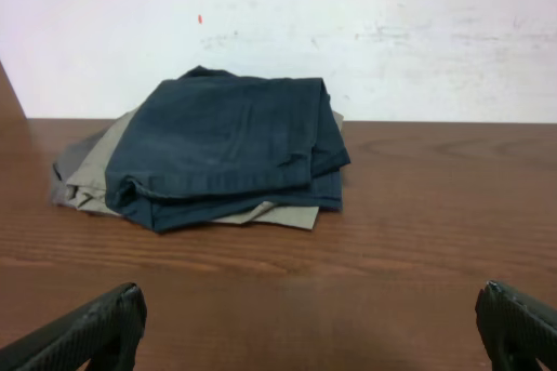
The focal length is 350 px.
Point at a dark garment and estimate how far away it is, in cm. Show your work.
Position in the image: (231, 143)
Endpoints: (111, 158), (338, 129)
Span in the image = √((338 - 111)² + (158 - 129)²) = 229 px
True span ≈ 25.2 cm
Distance = focal length × true span / span in the image = 350 × 25.2 / 229 = 38.5 cm
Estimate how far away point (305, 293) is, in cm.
29.8
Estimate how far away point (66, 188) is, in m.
0.398
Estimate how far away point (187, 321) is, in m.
0.275
